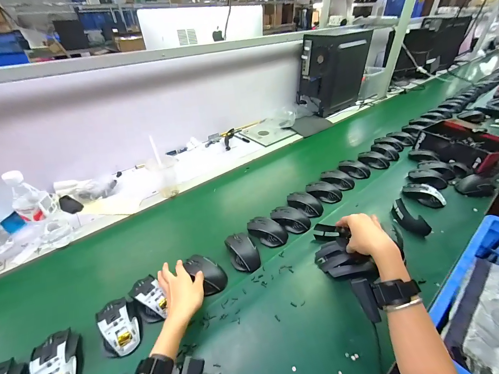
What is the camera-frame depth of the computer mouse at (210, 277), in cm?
55.2
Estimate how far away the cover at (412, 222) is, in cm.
66.1
